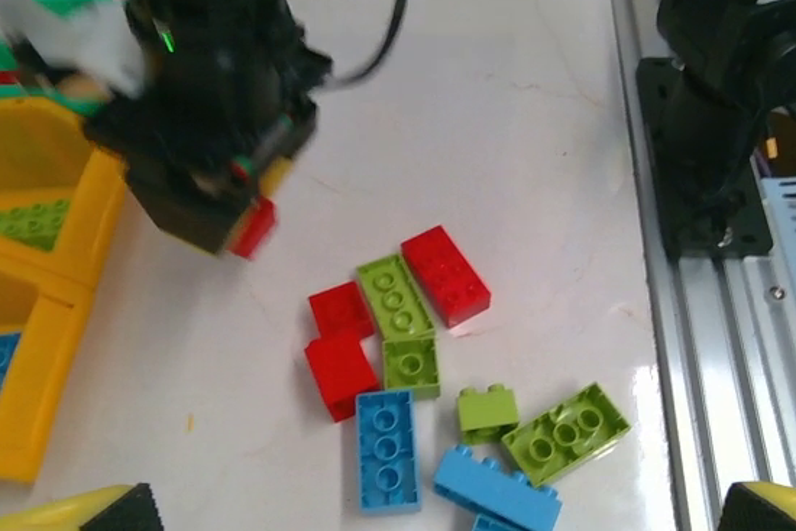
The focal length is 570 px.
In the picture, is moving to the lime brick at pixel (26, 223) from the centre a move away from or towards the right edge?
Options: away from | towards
away from
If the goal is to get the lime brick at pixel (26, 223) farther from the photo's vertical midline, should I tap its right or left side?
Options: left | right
right
